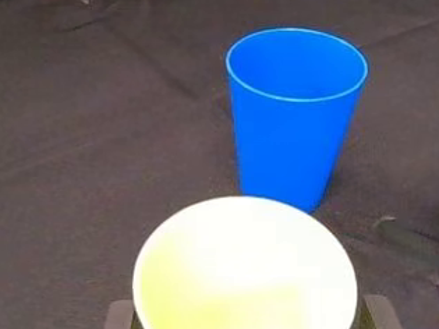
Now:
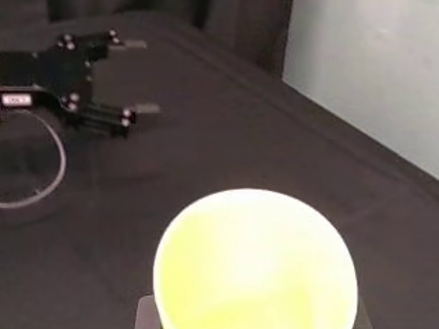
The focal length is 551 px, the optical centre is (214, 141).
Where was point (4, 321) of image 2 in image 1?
[61, 103]
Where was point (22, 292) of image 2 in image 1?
[77, 80]
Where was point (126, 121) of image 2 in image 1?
out of view
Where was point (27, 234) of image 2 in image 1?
[78, 37]
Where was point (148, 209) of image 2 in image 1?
[204, 16]
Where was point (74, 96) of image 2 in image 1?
out of view
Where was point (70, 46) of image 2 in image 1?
out of view
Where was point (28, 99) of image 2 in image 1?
out of view
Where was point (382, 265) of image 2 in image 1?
out of view
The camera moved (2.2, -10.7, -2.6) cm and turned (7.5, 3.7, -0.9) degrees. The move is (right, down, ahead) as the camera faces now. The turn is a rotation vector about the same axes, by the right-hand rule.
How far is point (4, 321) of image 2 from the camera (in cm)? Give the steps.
In image 1: (61, 103)
Lens distortion: small
Corrected for the turn = (61, 103) rotated by (-7.5, -3.7, 0.9) degrees = (22, 172)
Parallax in y = 172 - 321 = -149 px
Pixels from centre = 172 - 141 = 31 px
Depth = (focal length · move down - pixels from centre · move ahead) / parallax = (551 · (-10.7) - 31 · (-2.6)) / (-149) = (-5895.7 - (-80.6)) / (-149) = -5815.1 / (-149) = 39.0 cm
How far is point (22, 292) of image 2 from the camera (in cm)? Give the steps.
In image 1: (77, 80)
Lens distortion: small
Corrected for the turn = (77, 80) rotated by (-7.5, -3.7, 0.9) degrees = (40, 149)
Parallax in y = 149 - 292 = -143 px
Pixels from centre = 149 - 141 = 8 px
Depth = (focal length · move down - pixels from centre · move ahead) / parallax = (551 · (-10.7) - 8 · (-2.6)) / (-143) = (-5895.7 - (-20.8)) / (-143) = -5874.9 / (-143) = 41.1 cm
